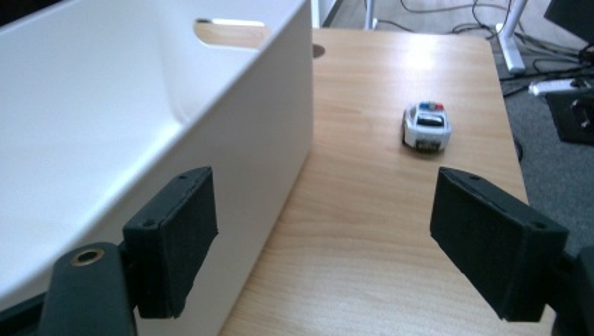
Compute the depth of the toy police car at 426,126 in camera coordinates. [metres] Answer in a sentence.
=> From the viewpoint of this photo, the toy police car at 426,126 is 0.278 m away.
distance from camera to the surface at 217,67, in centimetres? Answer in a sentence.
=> Seen from the camera, the surface at 217,67 lies at a depth of 31.4 cm.
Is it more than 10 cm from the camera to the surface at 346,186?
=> yes
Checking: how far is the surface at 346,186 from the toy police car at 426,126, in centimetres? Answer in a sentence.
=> The toy police car at 426,126 lies at a distance from the surface at 346,186 of about 9.3 cm.
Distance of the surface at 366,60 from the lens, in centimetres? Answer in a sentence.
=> Measured from the camera, the surface at 366,60 is 42.2 cm away.
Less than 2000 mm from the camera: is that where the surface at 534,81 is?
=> yes
